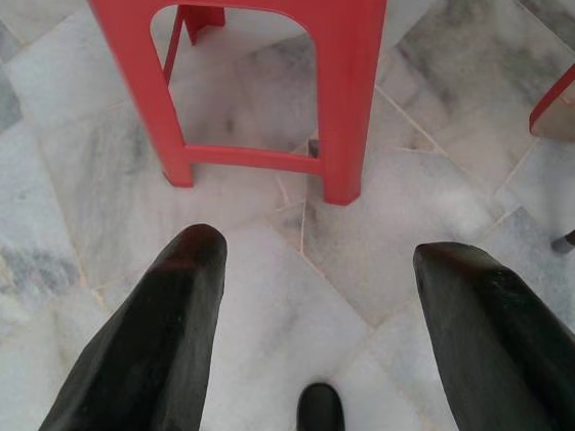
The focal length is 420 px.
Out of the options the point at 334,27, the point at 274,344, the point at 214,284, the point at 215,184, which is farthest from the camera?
the point at 215,184

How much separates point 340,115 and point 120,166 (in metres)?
0.452

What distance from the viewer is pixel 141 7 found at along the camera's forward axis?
36.6 cm

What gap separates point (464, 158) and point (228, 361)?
52.9 centimetres

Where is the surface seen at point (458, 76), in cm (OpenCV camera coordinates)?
(32.0, -26.1, 78.0)

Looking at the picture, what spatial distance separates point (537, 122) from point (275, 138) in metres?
0.419

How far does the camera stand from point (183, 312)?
65 millimetres

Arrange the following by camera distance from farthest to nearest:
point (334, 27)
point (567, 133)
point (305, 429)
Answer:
point (305, 429)
point (567, 133)
point (334, 27)

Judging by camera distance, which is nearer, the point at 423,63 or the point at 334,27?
the point at 334,27

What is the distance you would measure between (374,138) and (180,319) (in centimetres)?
72.1

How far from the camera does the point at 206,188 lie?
2.386 feet

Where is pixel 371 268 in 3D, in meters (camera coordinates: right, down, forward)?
(0.137, 0.088, 0.678)

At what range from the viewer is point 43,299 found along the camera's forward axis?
686mm

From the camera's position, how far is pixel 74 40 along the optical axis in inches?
33.03

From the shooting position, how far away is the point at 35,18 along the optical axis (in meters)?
0.858

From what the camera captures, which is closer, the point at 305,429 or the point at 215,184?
the point at 305,429

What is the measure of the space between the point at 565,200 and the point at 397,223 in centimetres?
29.3

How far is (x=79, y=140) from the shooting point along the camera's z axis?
768mm

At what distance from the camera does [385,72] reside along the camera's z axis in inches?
31.08

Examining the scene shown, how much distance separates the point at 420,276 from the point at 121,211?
701 millimetres

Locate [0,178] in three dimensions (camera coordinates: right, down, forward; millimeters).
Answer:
(-517, -66, 752)

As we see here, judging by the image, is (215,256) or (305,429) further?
(305,429)

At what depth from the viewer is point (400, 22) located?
2.695ft
